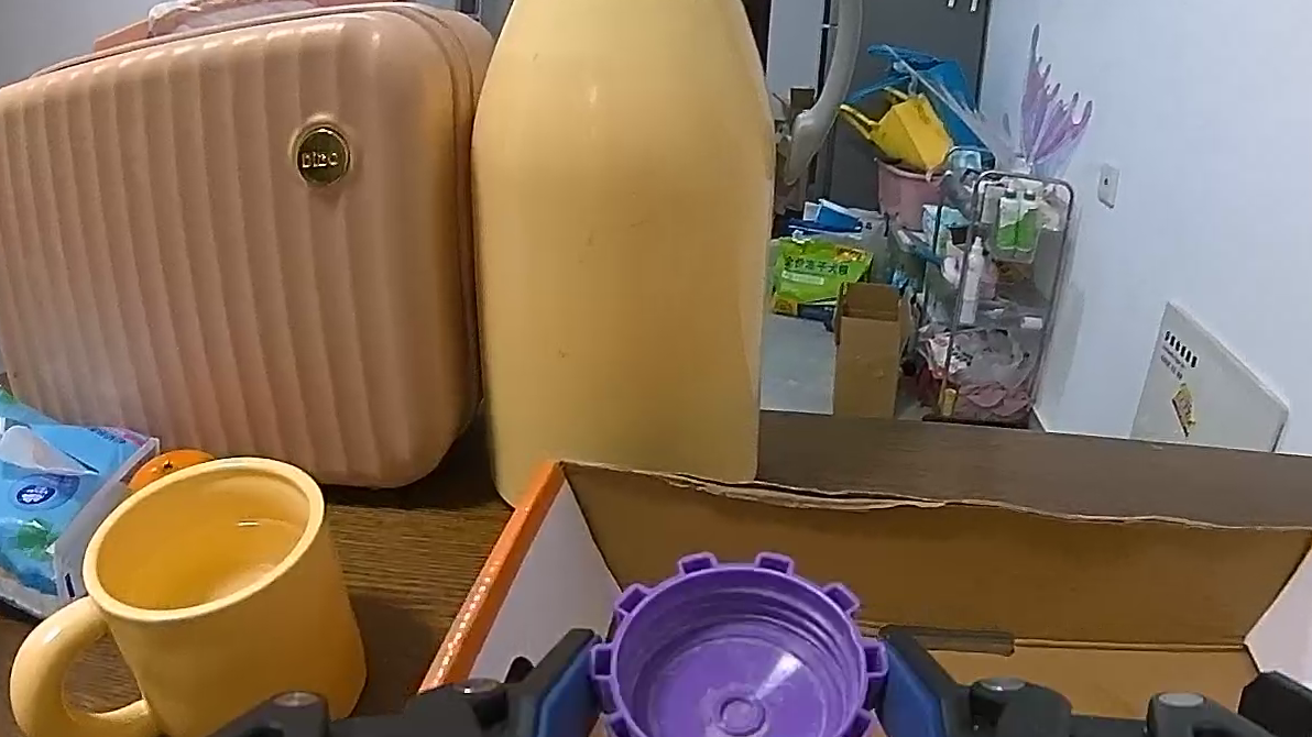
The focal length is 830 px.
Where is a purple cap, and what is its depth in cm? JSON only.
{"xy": [735, 679], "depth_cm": 15.0}
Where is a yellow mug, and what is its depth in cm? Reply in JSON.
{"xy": [252, 635], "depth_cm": 22.0}
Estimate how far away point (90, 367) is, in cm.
33.3
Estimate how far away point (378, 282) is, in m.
0.322
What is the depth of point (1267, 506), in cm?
43.9
